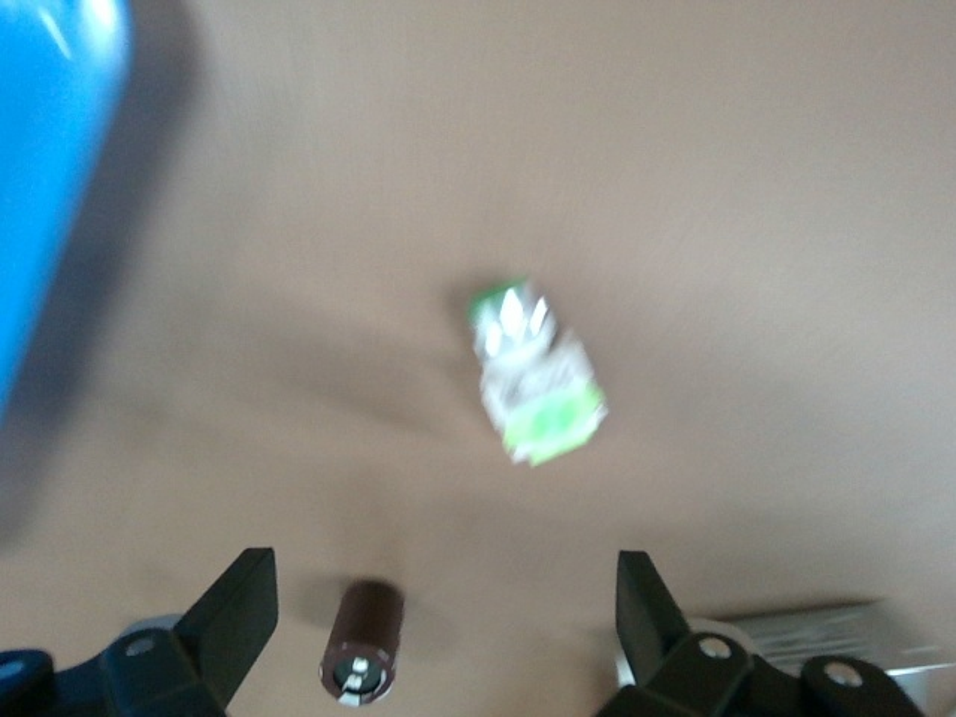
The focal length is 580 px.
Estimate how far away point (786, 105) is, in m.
0.203
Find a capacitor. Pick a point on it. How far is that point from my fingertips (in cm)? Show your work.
Where the fingertips would meet: at (446, 583), depth ≈ 16.4 cm
Capacitor: at (356, 671), depth ≈ 21.8 cm
Forward = object depth - fingertip depth = 21.8 - 16.4 = 5.4 cm
Right of the fingertips ≈ -3.8 cm
Down from the fingertips ≈ 5.4 cm
Distance = √(forward² + right² + down²) = √(5.4² + (-3.8)² + 5.4²) = 8.5 cm
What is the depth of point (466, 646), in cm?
26.5
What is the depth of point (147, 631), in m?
0.108
